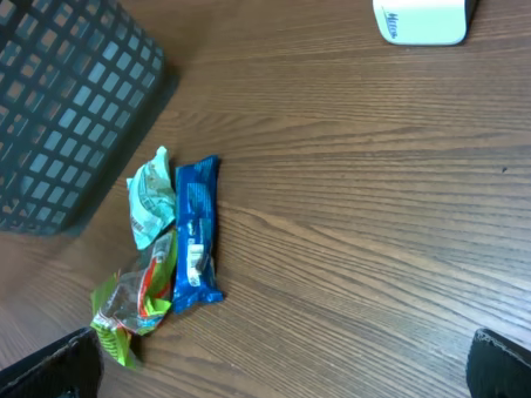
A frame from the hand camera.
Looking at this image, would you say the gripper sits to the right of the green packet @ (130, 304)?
Yes.

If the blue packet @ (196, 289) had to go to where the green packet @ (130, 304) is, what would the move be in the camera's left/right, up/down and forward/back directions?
Left: 76 millimeters, then down: 19 millimeters, then forward: 11 millimeters.

